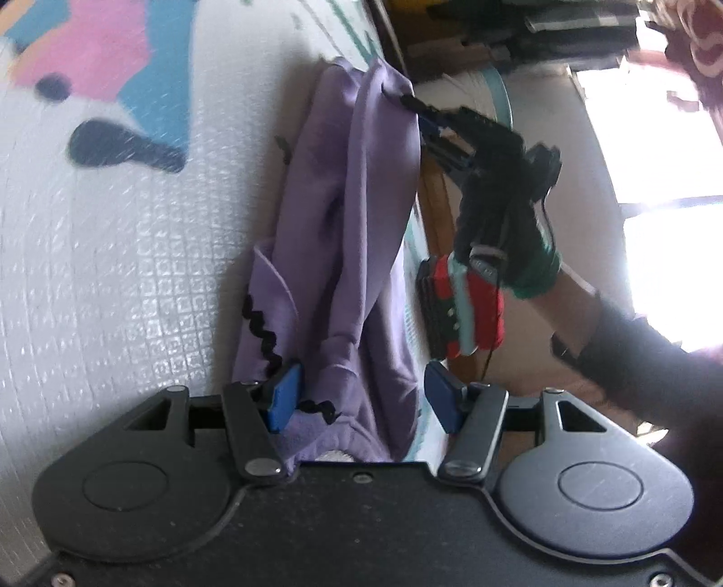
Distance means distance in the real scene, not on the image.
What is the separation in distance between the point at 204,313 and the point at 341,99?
22.7cm

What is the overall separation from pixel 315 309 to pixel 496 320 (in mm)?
539

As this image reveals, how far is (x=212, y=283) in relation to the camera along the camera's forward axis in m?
0.13

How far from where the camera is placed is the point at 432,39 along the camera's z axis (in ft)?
4.49

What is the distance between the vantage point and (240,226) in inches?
6.09

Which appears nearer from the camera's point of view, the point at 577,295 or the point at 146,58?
the point at 146,58

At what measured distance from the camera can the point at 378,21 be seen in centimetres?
98.9

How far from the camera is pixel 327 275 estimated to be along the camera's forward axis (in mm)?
192

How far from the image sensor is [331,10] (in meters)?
0.37

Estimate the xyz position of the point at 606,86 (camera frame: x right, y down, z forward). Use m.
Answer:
(1.412, -1.234, 1.300)

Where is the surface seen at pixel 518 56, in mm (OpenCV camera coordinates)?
(602, -955, 980)

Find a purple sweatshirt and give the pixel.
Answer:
(357,217)

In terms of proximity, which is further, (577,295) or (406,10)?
(406,10)

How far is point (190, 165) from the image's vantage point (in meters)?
0.12

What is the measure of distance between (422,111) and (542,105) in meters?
1.57

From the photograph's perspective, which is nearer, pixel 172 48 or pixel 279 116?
pixel 172 48

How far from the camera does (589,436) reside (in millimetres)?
63

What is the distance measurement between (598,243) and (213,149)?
68.08 inches
